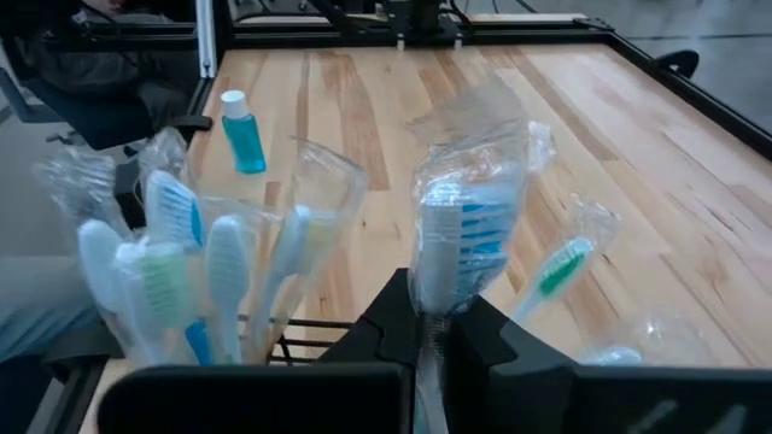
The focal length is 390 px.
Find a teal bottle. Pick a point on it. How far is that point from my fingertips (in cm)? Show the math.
Where the fingertips would meet: pixel (424, 286), depth ≈ 10.9 cm
Teal bottle: pixel (239, 122), depth ≈ 40.0 cm
Ahead = object depth - fingertip depth = 40.0 - 10.9 = 29.1 cm
Right of the fingertips ≈ -16.0 cm
Down from the fingertips ≈ -11.7 cm
Total distance = √(ahead² + right² + down²) = √(29.1² + (-16.0)² + (-11.7)²) = 35.2 cm
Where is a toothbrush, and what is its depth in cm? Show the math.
Location: (229, 254)
Opposite edges: (210, 289), (246, 289)
Span in the image = 246 - 210 = 36 px
Real span ≈ 1.2 cm
Depth = focal length · real span / span in the image = 390 · 1.2 / 36 = 13.0 cm
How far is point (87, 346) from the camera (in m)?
0.281
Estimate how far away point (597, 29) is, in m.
0.787
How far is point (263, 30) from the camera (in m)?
0.719
